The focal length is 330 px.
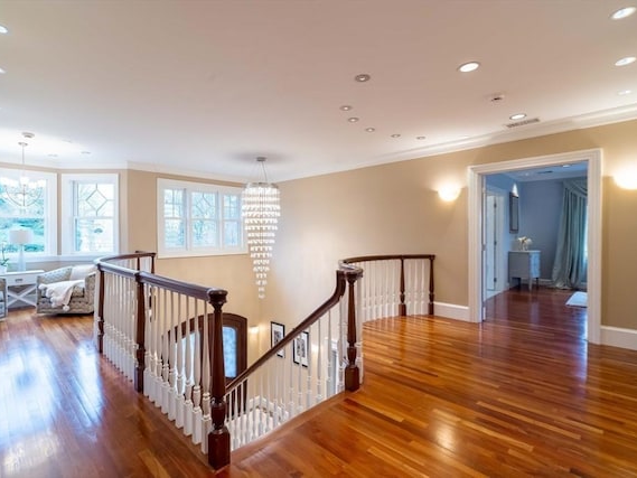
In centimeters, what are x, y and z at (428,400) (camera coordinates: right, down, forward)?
(90, 132, 271)

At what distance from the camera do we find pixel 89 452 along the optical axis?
209 cm

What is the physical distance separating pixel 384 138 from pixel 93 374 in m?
4.55

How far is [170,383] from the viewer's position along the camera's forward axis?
258cm

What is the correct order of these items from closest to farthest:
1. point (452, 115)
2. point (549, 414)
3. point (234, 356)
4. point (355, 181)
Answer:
point (549, 414) < point (452, 115) < point (355, 181) < point (234, 356)

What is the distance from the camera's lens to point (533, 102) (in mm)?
3507

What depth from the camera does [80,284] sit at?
5474 millimetres

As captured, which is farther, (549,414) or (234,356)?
(234,356)

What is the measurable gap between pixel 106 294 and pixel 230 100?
2.61 meters

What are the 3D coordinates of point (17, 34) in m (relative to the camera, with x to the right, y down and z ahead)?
(-2.10, -1.43, 2.25)

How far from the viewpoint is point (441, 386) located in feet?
9.60

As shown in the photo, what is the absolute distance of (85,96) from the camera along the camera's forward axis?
10.8ft

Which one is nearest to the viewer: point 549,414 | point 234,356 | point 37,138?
point 549,414

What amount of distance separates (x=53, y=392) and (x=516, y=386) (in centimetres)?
408

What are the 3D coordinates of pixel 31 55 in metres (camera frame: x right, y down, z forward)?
(-2.25, -1.44, 2.53)

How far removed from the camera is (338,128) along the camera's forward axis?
434 centimetres

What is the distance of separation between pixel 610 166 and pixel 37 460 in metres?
5.85

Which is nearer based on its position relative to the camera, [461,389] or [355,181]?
[461,389]

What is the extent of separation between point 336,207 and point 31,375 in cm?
526

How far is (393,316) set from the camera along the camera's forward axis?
17.0 feet

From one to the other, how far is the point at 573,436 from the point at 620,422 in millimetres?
469

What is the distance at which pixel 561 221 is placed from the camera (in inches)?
322

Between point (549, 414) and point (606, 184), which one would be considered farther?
point (606, 184)
